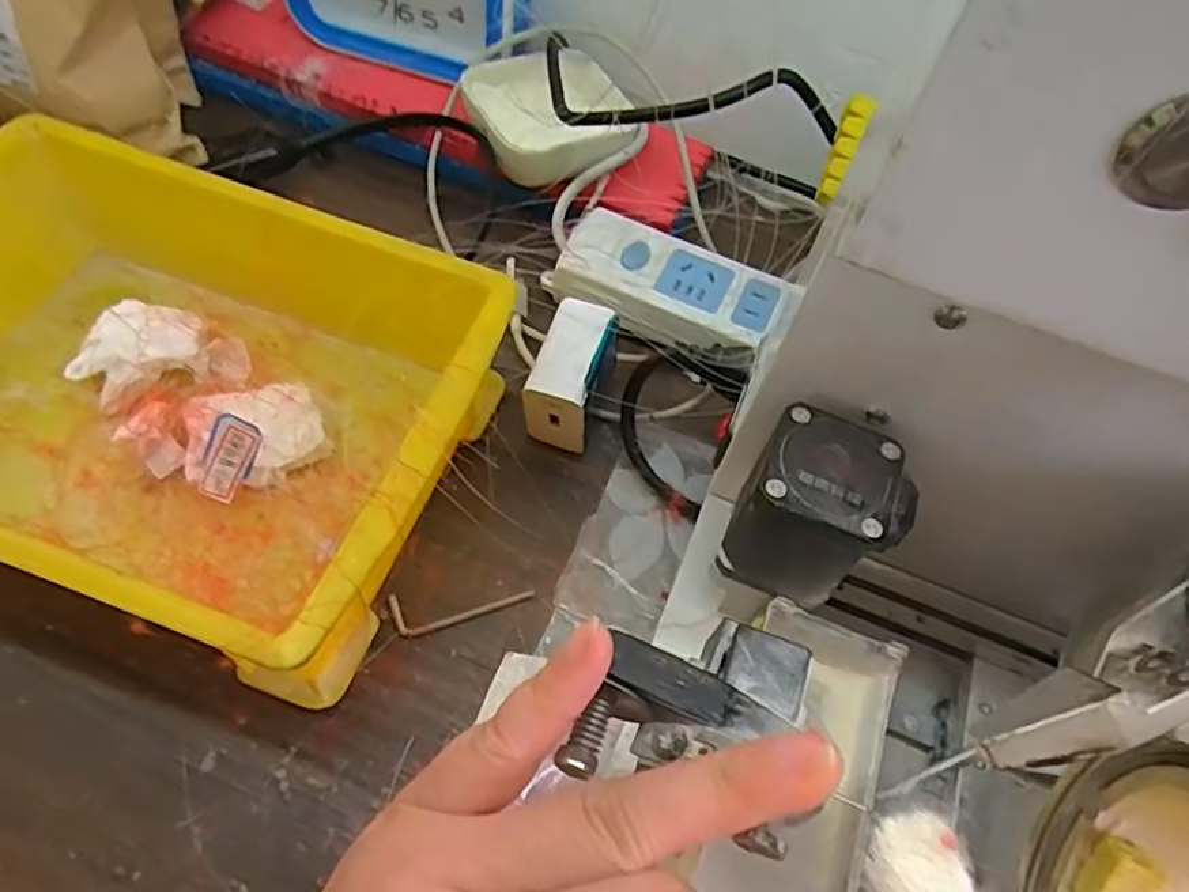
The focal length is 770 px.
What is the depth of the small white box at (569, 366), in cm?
34.9
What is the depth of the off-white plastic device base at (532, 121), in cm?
43.2
